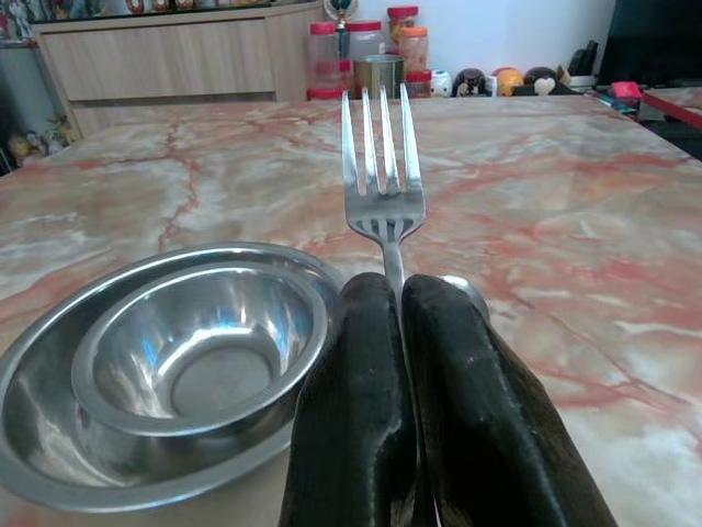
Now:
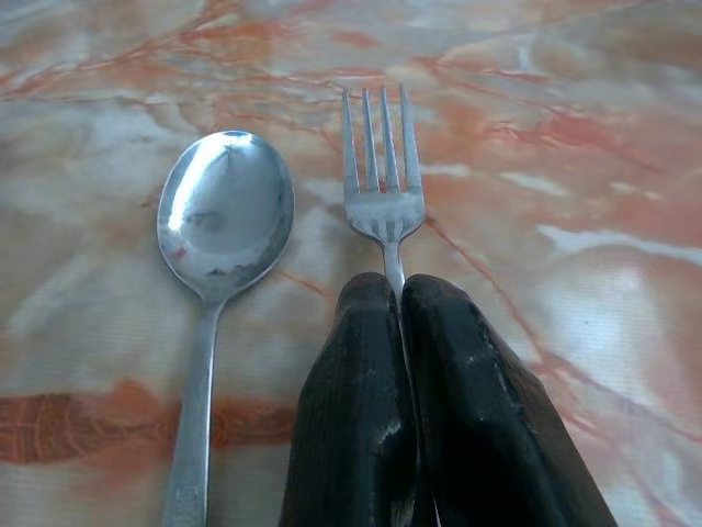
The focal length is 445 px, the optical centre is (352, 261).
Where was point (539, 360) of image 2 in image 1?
[628, 381]
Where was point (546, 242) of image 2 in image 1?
[621, 329]
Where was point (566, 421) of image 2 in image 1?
[647, 405]
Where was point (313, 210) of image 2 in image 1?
[491, 314]
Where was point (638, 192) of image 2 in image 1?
[669, 304]
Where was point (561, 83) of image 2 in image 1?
[612, 242]
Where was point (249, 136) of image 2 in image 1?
[462, 278]
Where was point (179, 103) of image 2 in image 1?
hidden
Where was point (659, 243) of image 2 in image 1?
[684, 329]
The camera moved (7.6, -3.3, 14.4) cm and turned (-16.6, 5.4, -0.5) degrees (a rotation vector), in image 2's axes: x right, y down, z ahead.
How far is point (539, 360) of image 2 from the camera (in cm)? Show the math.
Same point in image 1: (628, 381)
Lens distortion: small
With the camera's turn undone = (628, 381) rotated by (16.6, -5.4, 0.5) degrees = (564, 249)
Parallax in y = 249 - 360 = -111 px
Pixels from centre = 249 - 261 = -12 px
Depth = (focal length · move down - pixels from centre · move ahead) / parallax = (445 · (-3.3) - (-12) · 14.4) / (-111) = (-1468.5 - (-172.8)) / (-111) = -1295.7 / (-111) = 11.7 cm
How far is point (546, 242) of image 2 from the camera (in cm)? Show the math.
Same point in image 1: (621, 329)
Lens distortion: small
With the camera's turn undone = (621, 329) rotated by (16.6, -5.4, 0.5) degrees = (566, 201)
Parallax in y = 201 - 242 = -41 px
Pixels from centre = 201 - 261 = -60 px
Depth = (focal length · move down - pixels from centre · move ahead) / parallax = (445 · (-3.3) - (-60) · 14.4) / (-41) = (-1468.5 - (-864)) / (-41) = -604.5 / (-41) = 14.7 cm
